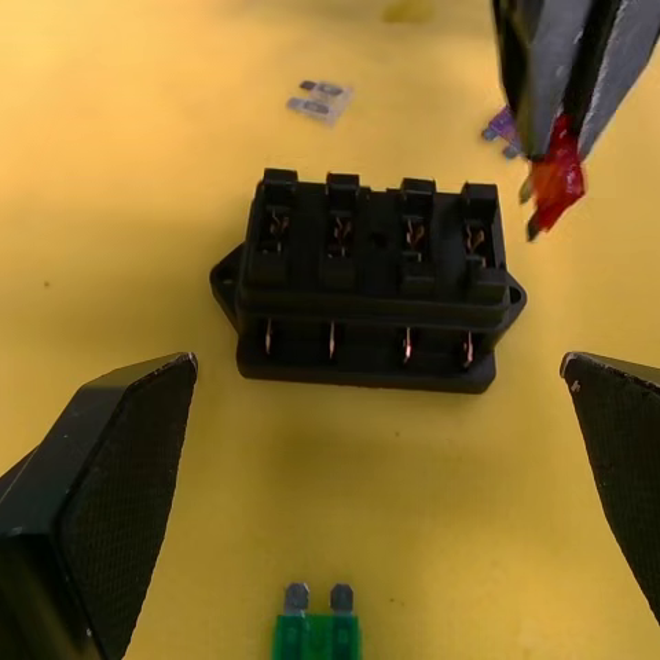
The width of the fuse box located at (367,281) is fifty millimetres.
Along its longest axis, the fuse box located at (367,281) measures eighty-four millimetres.
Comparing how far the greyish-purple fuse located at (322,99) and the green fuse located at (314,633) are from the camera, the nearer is the green fuse.
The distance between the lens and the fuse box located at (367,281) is one hundred twenty-four millimetres.
